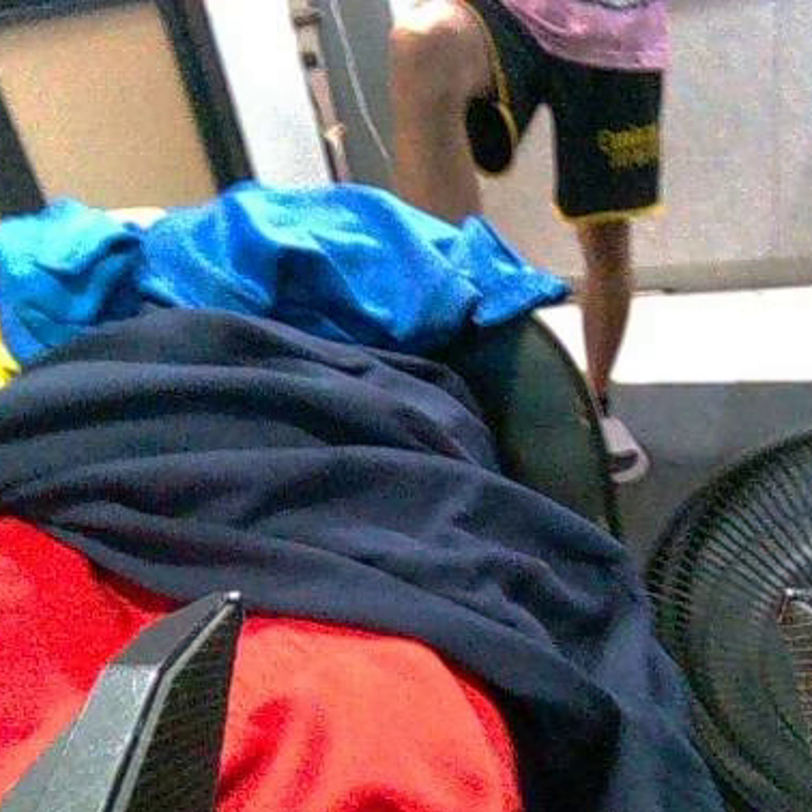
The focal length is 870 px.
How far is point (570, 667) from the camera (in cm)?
31.5
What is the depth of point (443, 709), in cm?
28.0
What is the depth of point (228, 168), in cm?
118.0
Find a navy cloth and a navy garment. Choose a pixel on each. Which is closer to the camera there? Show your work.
Navy cloth: pixel (340, 263), depth ≈ 46.1 cm
Navy garment: pixel (203, 450), depth ≈ 36.0 cm
Compare the depths: 36.0 < 46.1
Answer: navy garment
